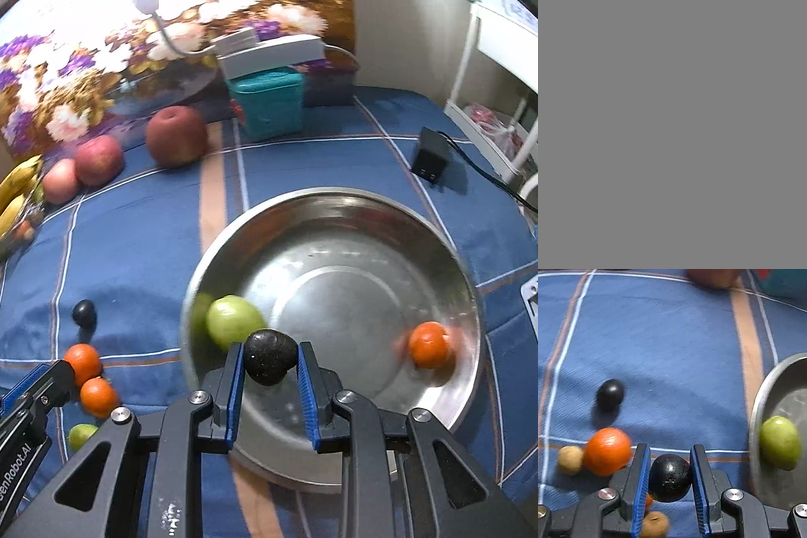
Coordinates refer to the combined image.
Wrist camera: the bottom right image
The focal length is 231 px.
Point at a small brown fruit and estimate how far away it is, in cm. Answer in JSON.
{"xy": [570, 459], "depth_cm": 16.0}
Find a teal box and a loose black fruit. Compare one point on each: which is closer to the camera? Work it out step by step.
Teal box: at (785, 269), depth ≈ 25.6 cm
Loose black fruit: at (610, 395), depth ≈ 18.6 cm
Compare the depths: 18.6 < 25.6
Answer: loose black fruit
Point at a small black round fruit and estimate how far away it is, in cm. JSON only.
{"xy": [669, 481], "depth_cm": 10.0}
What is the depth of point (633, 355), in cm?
22.5
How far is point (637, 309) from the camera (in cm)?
25.1
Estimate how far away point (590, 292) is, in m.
0.255
